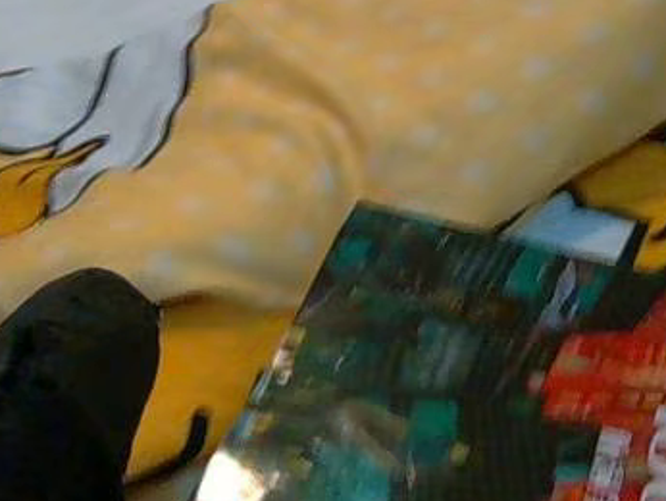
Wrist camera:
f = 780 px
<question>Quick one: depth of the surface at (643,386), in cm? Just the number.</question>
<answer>23.7</answer>
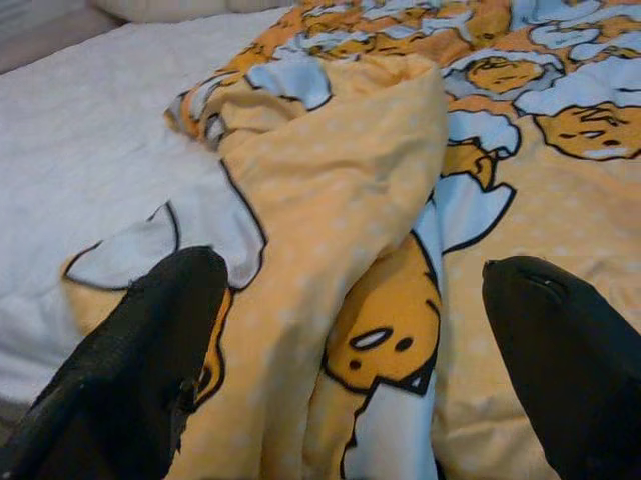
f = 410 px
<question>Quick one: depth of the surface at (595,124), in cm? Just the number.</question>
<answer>44.2</answer>
